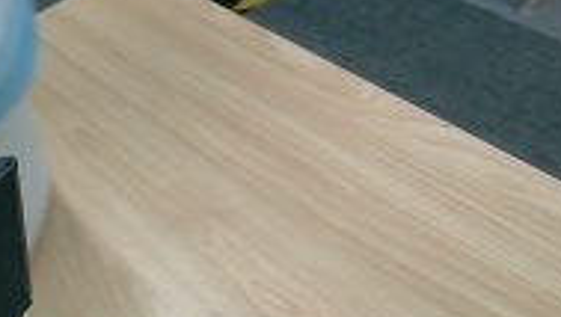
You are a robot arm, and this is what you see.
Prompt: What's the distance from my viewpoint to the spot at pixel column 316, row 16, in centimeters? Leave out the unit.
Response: 158.7

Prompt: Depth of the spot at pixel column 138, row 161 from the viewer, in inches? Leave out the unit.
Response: 18.1

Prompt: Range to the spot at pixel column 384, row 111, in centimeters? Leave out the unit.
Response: 48.3

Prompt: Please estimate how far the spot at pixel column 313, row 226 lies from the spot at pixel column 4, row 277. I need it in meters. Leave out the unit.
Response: 0.337

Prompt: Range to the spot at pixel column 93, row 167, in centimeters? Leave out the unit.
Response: 45.7

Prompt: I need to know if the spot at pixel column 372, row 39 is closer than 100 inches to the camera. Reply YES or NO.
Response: YES

